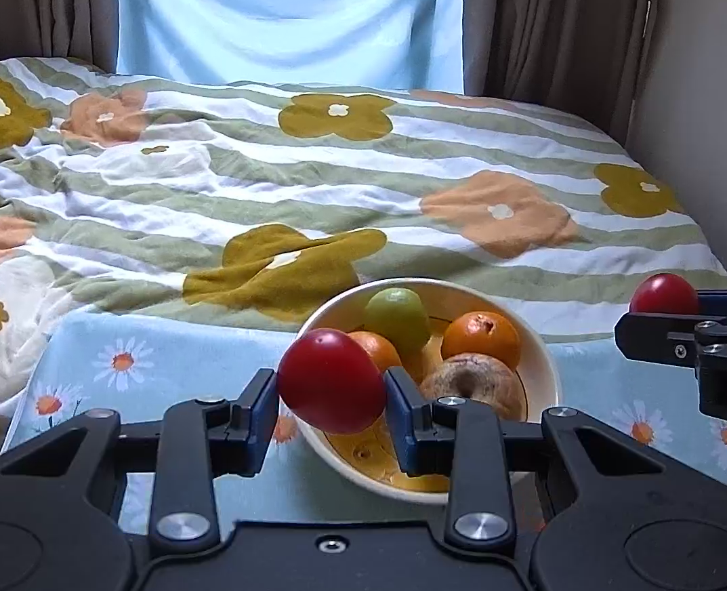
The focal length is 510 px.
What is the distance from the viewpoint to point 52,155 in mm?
951

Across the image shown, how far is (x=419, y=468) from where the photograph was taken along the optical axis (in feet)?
0.352

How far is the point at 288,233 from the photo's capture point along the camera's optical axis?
2.702 feet

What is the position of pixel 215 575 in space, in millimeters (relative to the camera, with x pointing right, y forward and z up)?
(-18, 54, -35)

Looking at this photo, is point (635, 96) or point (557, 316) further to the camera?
point (635, 96)

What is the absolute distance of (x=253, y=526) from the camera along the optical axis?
0.065m

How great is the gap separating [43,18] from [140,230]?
39.64 inches

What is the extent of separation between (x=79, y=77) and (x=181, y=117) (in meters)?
0.492

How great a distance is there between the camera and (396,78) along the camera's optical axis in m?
1.545

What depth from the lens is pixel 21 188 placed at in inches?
34.31

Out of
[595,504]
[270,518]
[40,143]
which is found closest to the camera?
[595,504]

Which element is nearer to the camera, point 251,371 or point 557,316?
point 251,371

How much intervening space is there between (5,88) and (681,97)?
1809mm

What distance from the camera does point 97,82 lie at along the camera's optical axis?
1239mm

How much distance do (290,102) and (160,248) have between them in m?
0.568

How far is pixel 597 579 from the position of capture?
0.051 m

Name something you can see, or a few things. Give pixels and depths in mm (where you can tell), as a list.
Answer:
- red tomato [330,380]: 143 mm
- yellowish-brown apple [472,390]
- green apple [398,318]: 379 mm
- light blue daisy-print cloth [150,358]: 389 mm
- white bowl [543,362]: 375 mm

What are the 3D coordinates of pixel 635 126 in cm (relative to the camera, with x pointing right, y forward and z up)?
(85.1, 133.8, 50.6)
